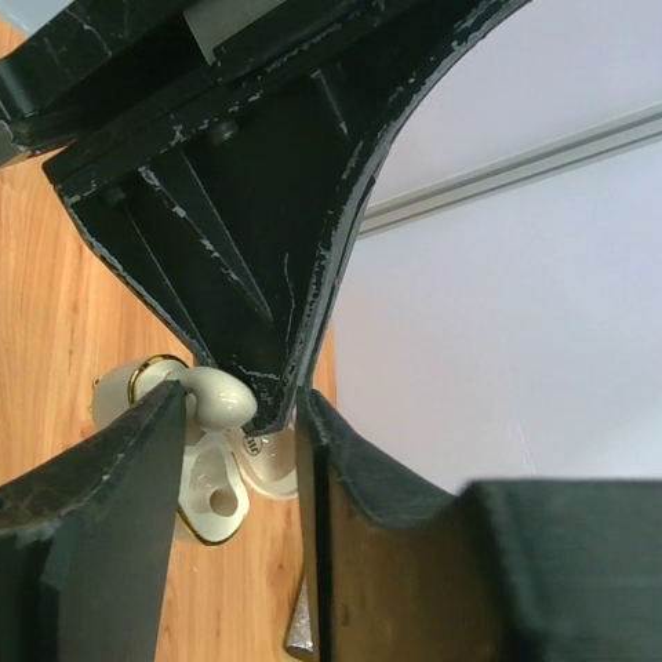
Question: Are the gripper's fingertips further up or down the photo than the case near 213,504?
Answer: Up

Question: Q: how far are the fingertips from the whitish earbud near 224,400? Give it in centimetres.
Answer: Around 1.0 cm

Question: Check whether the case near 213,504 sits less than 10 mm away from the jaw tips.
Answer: No

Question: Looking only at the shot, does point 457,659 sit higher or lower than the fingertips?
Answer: Lower

